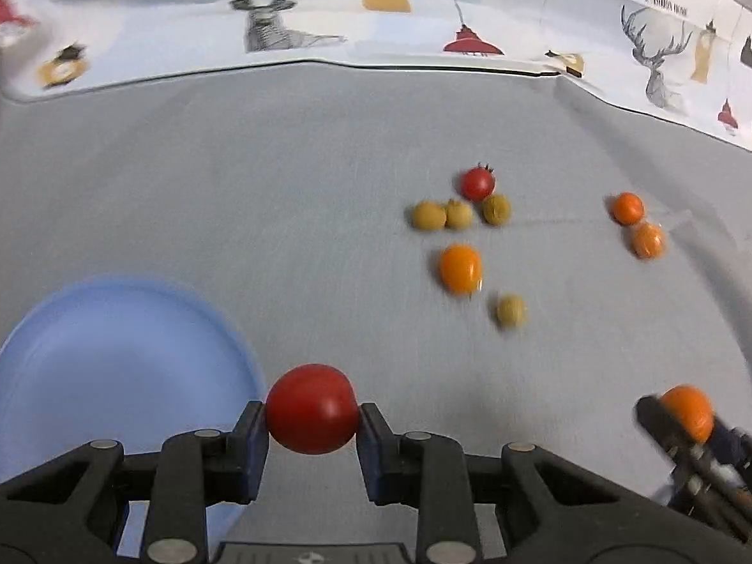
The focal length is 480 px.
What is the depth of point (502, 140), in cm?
44.6
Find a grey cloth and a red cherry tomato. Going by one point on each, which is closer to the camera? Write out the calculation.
Grey cloth: at (265, 190), depth ≈ 38.5 cm
Red cherry tomato: at (312, 414), depth ≈ 13.2 cm
Compare the depths: 13.2 < 38.5
Closer to the camera: red cherry tomato
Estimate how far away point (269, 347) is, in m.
0.332
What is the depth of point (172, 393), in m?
0.298
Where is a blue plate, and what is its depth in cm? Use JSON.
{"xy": [135, 363], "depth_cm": 30.2}
